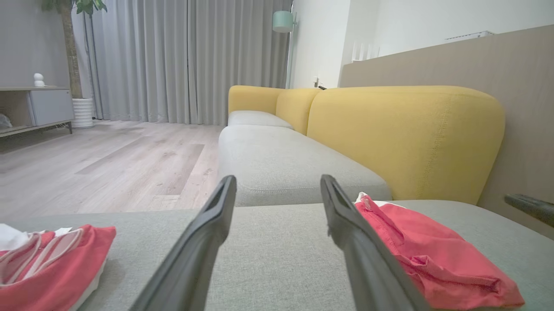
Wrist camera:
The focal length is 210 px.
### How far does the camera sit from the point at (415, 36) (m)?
Around 1.37 meters.

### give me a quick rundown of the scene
A living room seen from low over a grey seat, with gripper fingers in the foreground. Crumpled red and white fabric lies on either side, and a yellow backrest runs along the right. Behind that are a wood-look floor, a low cabinet, a potted plant and long curtains.

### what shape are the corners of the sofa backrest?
rounded

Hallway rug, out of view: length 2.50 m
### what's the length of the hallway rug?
2.50 m

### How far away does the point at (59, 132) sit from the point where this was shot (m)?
Around 2.24 meters.

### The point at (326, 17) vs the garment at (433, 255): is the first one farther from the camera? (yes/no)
Yes.

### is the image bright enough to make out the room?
Yes, the room is evenly and brightly lit.

